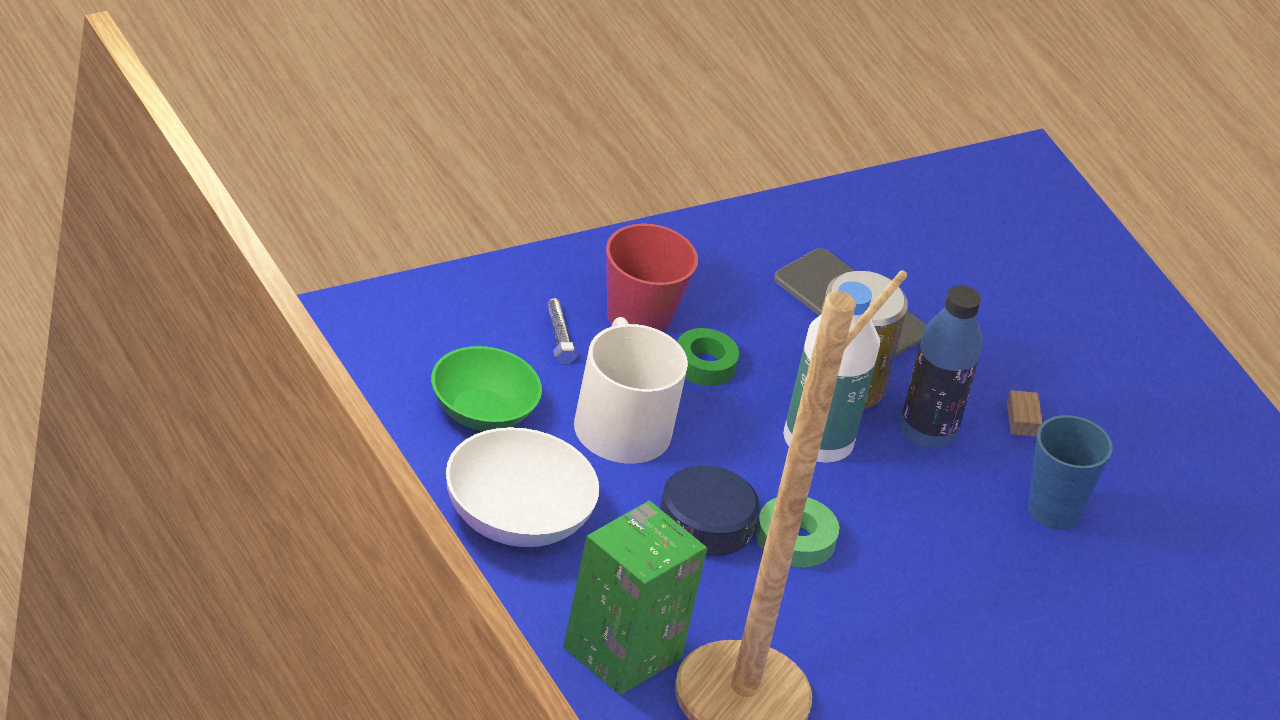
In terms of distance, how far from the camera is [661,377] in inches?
178.21

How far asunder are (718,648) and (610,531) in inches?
6.43

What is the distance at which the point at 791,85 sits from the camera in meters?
6.053

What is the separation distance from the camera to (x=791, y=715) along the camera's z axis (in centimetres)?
427.5

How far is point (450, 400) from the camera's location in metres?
4.511

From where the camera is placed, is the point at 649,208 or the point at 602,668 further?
the point at 649,208

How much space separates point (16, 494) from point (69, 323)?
916 millimetres

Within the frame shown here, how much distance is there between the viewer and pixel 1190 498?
4582 millimetres

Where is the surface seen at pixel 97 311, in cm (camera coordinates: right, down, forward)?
(-46.6, -4.2, 437.2)

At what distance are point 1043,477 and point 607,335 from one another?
15.91 inches

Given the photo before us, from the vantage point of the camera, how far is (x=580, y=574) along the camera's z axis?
4.252 m

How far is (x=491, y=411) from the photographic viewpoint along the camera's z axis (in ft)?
14.804

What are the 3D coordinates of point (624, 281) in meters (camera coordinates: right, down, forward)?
(-0.014, -0.071, 4.576)

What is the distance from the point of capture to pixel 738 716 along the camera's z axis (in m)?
4.264

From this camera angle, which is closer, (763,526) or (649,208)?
(763,526)

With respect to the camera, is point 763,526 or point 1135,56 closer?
point 763,526

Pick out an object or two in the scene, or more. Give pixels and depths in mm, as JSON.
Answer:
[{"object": "bowl", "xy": [521, 486], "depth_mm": 4445}]

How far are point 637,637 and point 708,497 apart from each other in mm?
228
